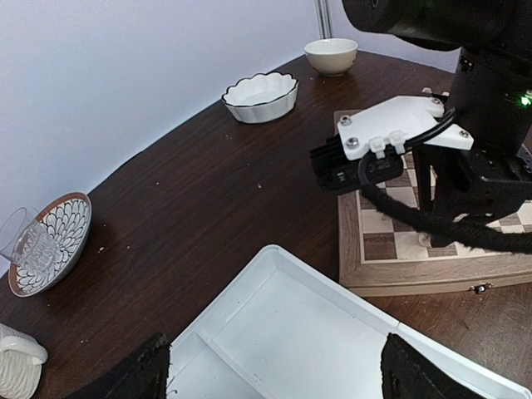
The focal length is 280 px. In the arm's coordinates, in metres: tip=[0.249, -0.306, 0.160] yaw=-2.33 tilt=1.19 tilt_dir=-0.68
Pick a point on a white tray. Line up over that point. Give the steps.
White tray: at (283, 334)
Spot straight below the gripper: (310, 390)
Gap right in the picture ≈ -0.022 m
Gap up in the picture ≈ 0.052 m
Picture right, in the arm's axes = (cos(yaw), sin(yaw)) = (cos(-2.33), sin(-2.33)) = (-0.688, -0.725)
Picture up, in the arm's axes = (-sin(yaw), cos(yaw)) = (0.725, -0.688)
Move = gap right × picture right + gap up × picture up = -0.022 × (-0.688, -0.725) + 0.052 × (0.725, -0.688) = (0.053, -0.020) m
Goal = tip + move = (0.249, -0.306) + (0.053, -0.020) = (0.302, -0.326) m
Distance to move = √(0.053² + (-0.020)²) = 0.057 m
Lined up already (within 0.02 m)? 0.057 ≥ 0.02, so no
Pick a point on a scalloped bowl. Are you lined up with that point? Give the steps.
Scalloped bowl: at (276, 101)
Spot straight below the gripper: (310, 390)
Gap right in the picture ≈ -0.018 m
Gap up in the picture ≈ 0.398 m
Picture right, in the arm's axes = (cos(yaw), sin(yaw)) = (cos(-2.33), sin(-2.33)) = (-0.688, -0.725)
Picture up, in the arm's axes = (-sin(yaw), cos(yaw)) = (0.725, -0.688)
Move = gap right × picture right + gap up × picture up = -0.018 × (-0.688, -0.725) + 0.398 × (0.725, -0.688) = (0.301, -0.261) m
Goal = tip + move = (0.249, -0.306) + (0.301, -0.261) = (0.550, -0.567) m
Distance to move = √(0.301² + (-0.261)²) = 0.398 m
Lined up (within 0.02 m)? 0.398 ≥ 0.02, so no
